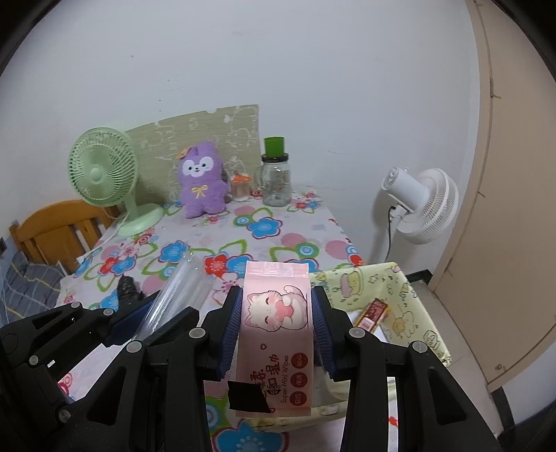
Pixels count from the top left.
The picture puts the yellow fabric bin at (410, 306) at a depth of 19.9 cm.
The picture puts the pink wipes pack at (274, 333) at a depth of 10.4 cm.
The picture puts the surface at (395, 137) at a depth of 64.0 cm.
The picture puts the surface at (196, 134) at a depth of 56.7 cm.
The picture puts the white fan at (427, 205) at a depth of 56.4 cm.
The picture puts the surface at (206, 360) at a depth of 6.7 cm.
